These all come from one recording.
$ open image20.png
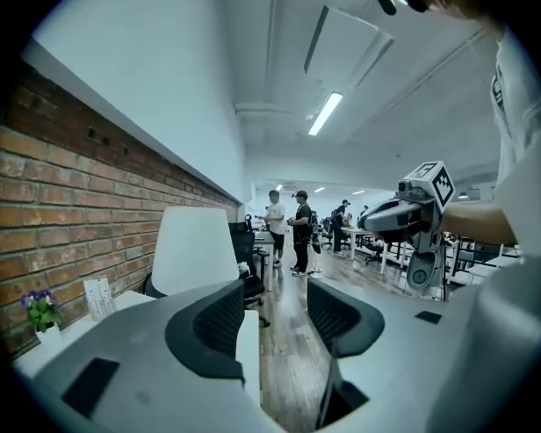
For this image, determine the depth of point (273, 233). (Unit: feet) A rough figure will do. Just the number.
10
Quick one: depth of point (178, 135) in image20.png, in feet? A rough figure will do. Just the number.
2
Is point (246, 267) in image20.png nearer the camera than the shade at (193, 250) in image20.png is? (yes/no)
No
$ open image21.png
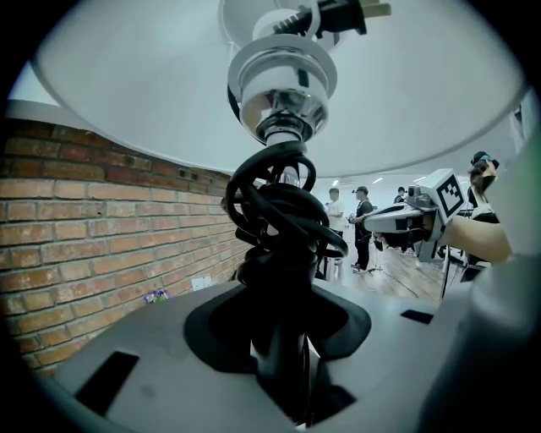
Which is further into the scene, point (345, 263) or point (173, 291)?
point (345, 263)
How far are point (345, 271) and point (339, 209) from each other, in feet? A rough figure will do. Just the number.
4
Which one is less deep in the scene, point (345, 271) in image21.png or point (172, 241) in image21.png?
point (172, 241) in image21.png
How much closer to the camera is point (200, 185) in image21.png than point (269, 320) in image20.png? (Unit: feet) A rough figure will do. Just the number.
2
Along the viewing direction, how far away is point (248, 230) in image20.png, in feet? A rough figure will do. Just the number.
6
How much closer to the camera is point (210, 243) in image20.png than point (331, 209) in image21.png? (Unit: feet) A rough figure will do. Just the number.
8
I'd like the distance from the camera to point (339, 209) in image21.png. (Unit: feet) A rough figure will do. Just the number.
9
